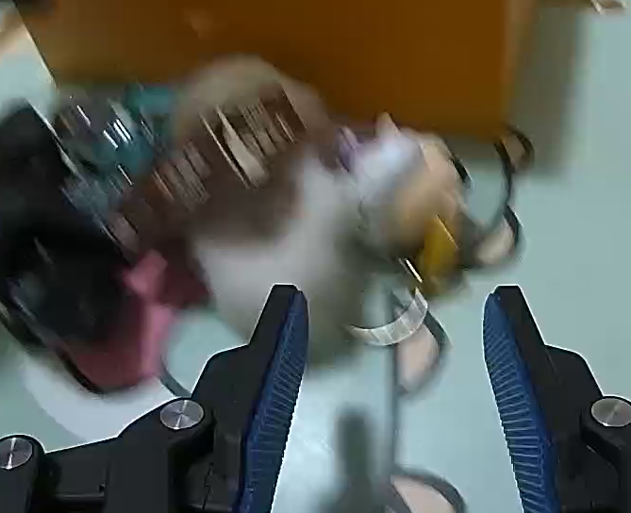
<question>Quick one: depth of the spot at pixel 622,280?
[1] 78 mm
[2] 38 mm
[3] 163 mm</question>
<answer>3</answer>
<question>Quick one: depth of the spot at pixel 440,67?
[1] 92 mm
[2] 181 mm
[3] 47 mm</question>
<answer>2</answer>
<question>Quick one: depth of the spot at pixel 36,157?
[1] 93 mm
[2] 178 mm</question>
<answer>2</answer>
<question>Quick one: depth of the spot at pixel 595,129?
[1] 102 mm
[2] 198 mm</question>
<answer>2</answer>
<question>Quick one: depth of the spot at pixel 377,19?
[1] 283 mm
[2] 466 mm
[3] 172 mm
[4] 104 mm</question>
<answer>3</answer>
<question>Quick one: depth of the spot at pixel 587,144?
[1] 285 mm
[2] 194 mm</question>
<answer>2</answer>
